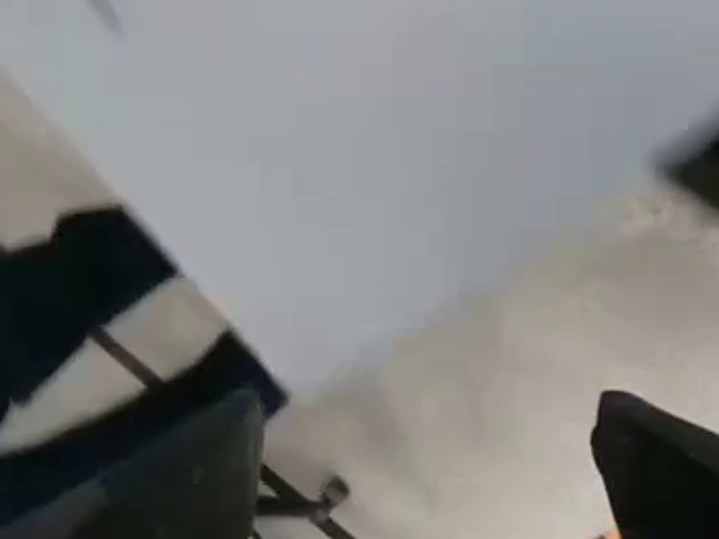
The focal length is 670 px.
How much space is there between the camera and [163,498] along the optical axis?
0.07 meters

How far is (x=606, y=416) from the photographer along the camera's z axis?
0.10 m

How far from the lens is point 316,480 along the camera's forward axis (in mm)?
1403

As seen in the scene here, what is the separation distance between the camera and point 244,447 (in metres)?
0.09

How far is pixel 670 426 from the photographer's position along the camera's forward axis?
0.09m

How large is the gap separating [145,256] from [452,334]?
1.627ft

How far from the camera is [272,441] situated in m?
1.41

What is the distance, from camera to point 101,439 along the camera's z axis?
613 millimetres

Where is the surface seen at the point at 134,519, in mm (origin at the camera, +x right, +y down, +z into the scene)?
(-22, 24, 63)

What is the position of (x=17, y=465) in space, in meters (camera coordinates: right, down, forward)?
(-0.293, 0.169, 0.563)

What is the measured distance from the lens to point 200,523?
7.7 cm

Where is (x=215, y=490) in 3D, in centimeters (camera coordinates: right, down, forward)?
(-1.8, 2.8, 8.2)

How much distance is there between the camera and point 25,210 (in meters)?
1.46
